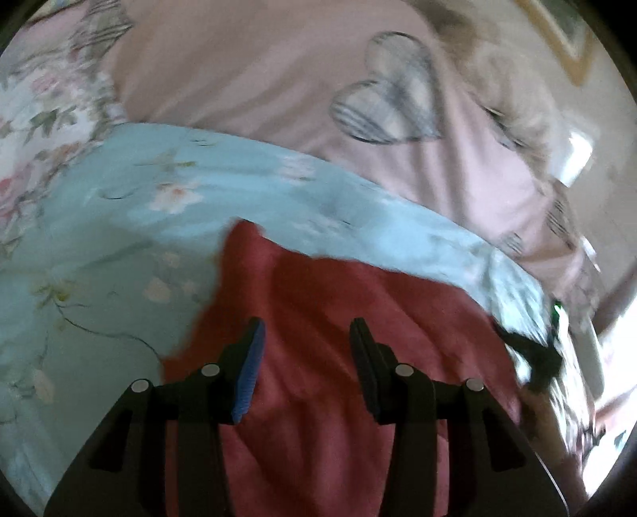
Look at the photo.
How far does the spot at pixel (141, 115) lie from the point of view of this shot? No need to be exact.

Depth: 30 cm.

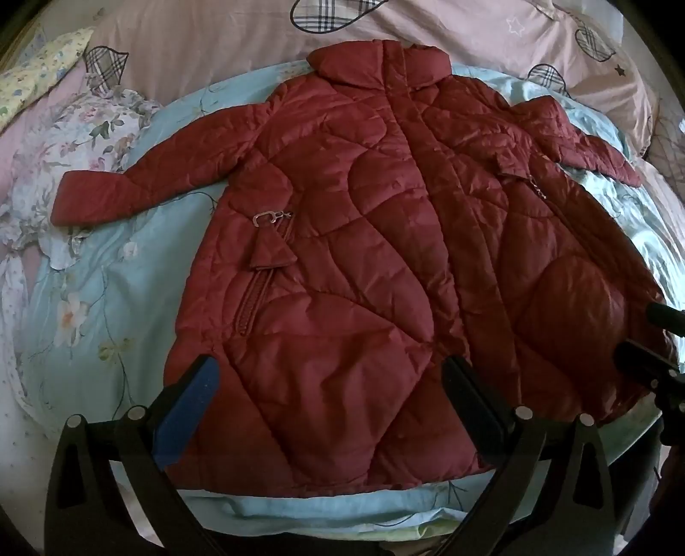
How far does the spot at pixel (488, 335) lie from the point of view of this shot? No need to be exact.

Depth: 16 cm.

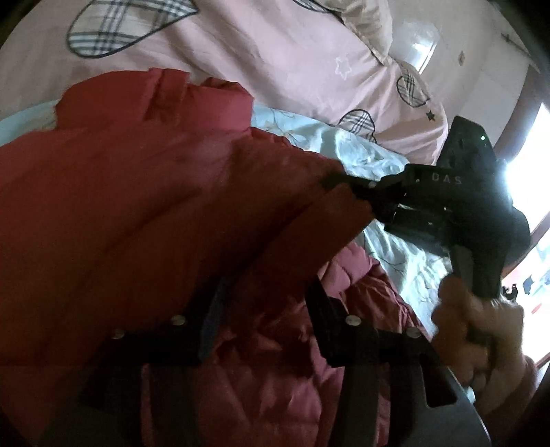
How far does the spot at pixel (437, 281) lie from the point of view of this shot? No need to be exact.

Depth: 31 cm.

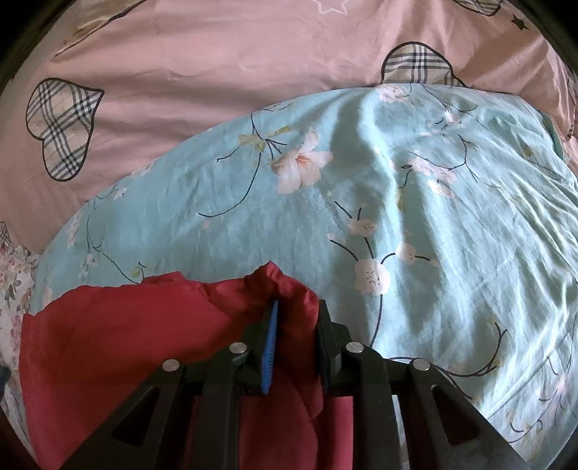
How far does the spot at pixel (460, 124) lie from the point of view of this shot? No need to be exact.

Depth: 19 cm.

